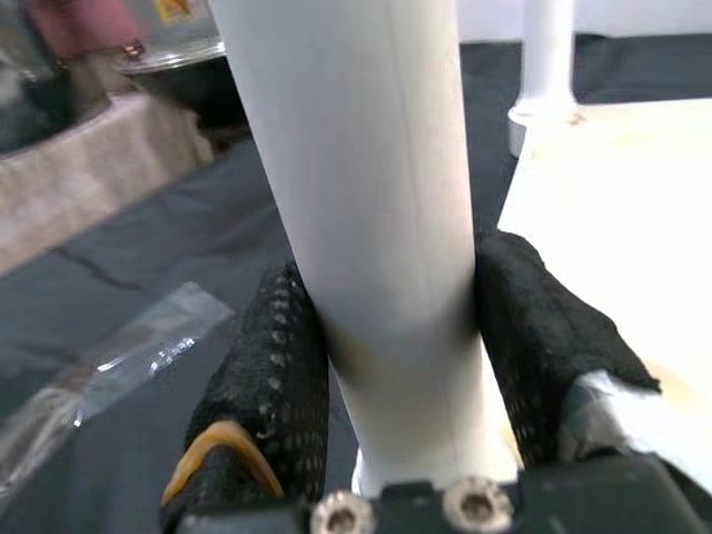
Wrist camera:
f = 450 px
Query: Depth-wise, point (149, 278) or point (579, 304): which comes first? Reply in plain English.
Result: Point (579, 304), by the look of it.
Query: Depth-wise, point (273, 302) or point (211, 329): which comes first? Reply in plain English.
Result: Point (273, 302), by the look of it.
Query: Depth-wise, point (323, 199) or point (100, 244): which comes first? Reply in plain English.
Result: Point (323, 199), by the look of it.
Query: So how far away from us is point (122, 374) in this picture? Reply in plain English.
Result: Depth: 22.5 centimetres.
